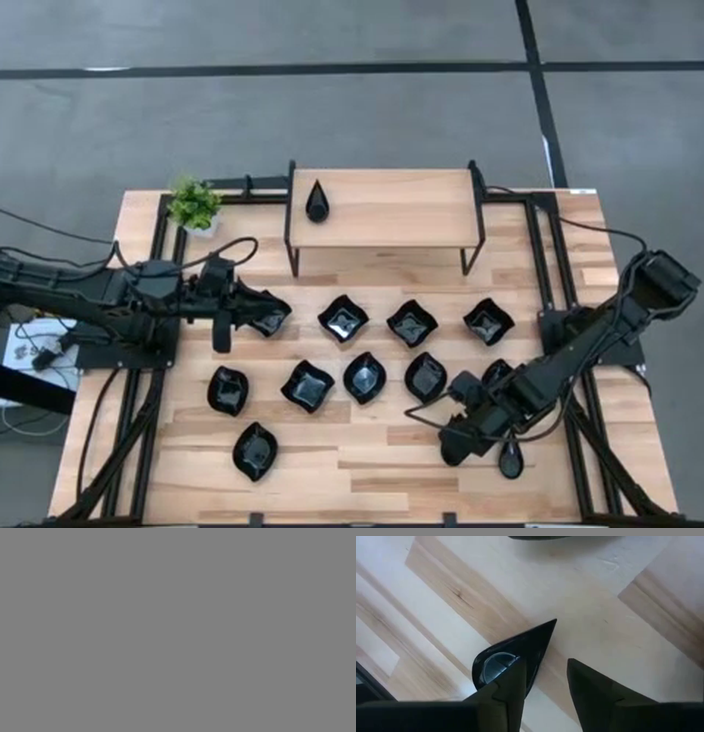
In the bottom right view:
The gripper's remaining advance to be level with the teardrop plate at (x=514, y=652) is 0.02 metres.
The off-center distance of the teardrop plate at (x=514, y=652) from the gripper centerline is 0.02 metres to the left.
